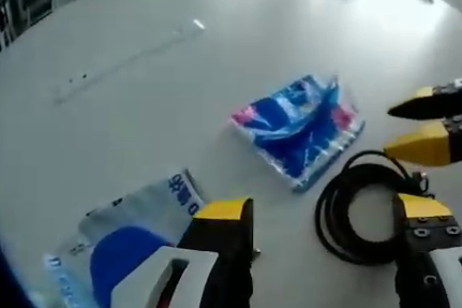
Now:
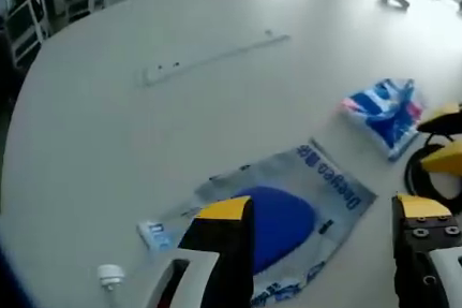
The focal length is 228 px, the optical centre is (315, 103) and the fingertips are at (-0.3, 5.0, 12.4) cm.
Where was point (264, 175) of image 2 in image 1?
[136, 212]
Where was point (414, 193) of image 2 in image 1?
[324, 234]
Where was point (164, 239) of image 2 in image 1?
[62, 273]
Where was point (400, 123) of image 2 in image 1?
[317, 137]
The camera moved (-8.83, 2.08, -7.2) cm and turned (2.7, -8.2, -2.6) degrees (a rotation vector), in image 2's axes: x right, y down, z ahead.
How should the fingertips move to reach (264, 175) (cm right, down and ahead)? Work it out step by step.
Same point in image 1: (136, 212)
Lens distortion: too large to triangulate
Depth ≈ 22.2 cm
Right of the camera ≈ -5.3 cm
Down from the camera ≈ 7.4 cm
Offset = (right, down, depth) - fingertips = (-5.3, 7.4, 22.2) - (-0.3, 5.0, 12.4) = (-5.0, 2.4, 9.8) cm
Between the fingers? no
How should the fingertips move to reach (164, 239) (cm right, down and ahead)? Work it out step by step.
Same point in image 1: (62, 273)
Lens distortion: too large to triangulate
Depth ≈ 14.3 cm
Right of the camera ≈ -13.6 cm
Down from the camera ≈ 12.1 cm
Offset = (right, down, depth) - fingertips = (-13.6, 12.1, 14.3) - (-0.3, 5.0, 12.4) = (-13.3, 7.1, 1.9) cm
Between the fingers? no
